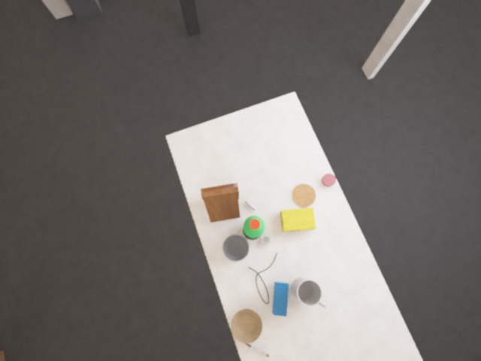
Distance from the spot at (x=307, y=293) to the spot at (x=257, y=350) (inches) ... 9
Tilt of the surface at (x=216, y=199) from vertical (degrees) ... 20
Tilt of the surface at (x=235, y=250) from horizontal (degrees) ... 1
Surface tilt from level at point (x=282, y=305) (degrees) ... 0
